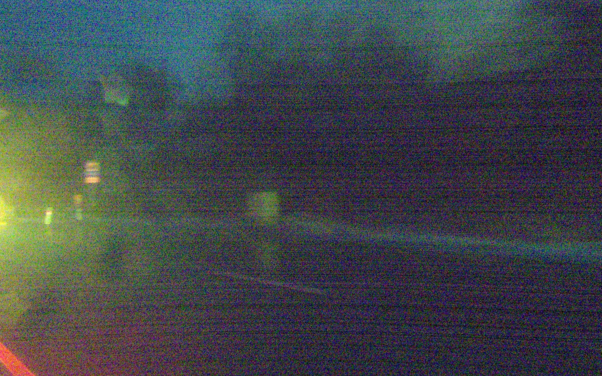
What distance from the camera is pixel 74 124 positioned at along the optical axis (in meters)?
30.6

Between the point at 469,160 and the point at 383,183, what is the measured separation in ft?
10.9

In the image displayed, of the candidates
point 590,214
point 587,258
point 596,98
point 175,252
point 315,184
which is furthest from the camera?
point 175,252

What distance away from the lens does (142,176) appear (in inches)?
1070

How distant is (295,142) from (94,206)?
17.6 meters

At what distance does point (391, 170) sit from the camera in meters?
16.1

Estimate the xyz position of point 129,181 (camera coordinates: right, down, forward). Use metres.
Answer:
(-13.31, -0.51, 29.38)

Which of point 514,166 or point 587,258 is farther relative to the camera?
point 514,166

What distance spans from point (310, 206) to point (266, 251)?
2.73m

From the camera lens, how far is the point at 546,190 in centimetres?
1169

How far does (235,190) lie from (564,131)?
52.1 ft

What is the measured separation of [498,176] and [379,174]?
4733 mm

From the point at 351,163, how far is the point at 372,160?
2.60 m

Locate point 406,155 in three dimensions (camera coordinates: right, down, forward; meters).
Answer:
(4.32, -1.29, 15.92)

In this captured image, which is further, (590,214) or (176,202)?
(176,202)

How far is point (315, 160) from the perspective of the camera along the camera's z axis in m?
21.1

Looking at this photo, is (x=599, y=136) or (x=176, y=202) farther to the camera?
(x=176, y=202)

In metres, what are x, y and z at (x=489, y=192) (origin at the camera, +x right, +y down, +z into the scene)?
(6.33, 0.14, 13.10)

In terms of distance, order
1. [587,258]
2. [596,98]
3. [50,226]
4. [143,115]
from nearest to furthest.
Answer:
1. [587,258]
2. [596,98]
3. [50,226]
4. [143,115]

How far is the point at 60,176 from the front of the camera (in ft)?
114

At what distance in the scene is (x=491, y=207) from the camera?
1241cm

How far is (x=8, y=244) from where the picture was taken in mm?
13010

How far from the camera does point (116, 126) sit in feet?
116
